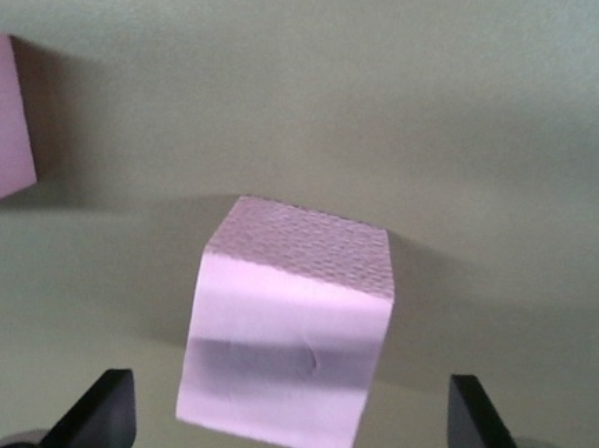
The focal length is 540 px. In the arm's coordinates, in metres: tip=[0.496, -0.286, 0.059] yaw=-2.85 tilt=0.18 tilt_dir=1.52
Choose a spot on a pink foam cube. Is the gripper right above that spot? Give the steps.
Pink foam cube: pixel (289, 343)
Going straight down, the gripper lands at: (293, 394)
Gap right in the picture ≈ -0.001 m
Gap up in the picture ≈ 0.018 m
Picture right, in the arm's axes = (cos(yaw), sin(yaw)) = (cos(-2.85), sin(-2.85)) = (-0.958, -0.287)
Picture up, in the arm's axes = (-sin(yaw), cos(yaw)) = (0.287, -0.958)
Move = gap right · picture right + gap up · picture up = -0.001 · (-0.958, -0.287) + 0.018 · (0.287, -0.958) = (0.006, -0.017) m
Goal = tip + move = (0.496, -0.286) + (0.006, -0.017) = (0.502, -0.303) m
Distance to move = √(0.006² + (-0.017)²) = 0.018 m
Lined up (within 0.02 m)? 0.018 < 0.02, so yes
